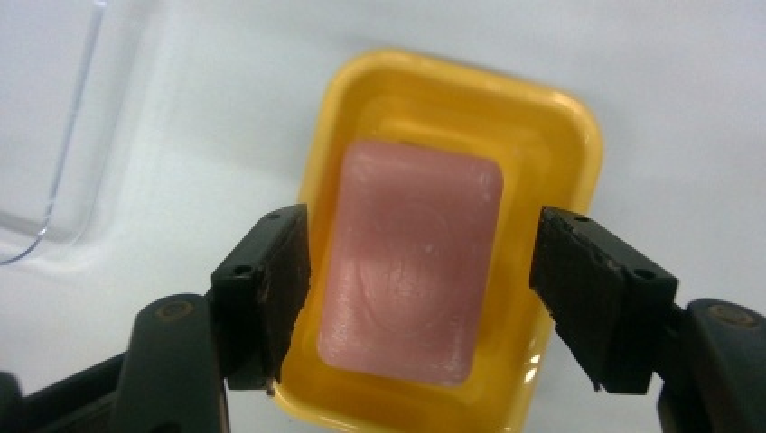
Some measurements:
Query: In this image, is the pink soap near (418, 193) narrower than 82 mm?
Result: Yes
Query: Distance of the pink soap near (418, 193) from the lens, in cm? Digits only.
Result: 12.3
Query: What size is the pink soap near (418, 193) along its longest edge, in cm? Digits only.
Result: 7.5
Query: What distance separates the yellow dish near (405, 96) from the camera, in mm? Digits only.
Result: 142
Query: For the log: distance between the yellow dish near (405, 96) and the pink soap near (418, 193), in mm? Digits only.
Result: 41
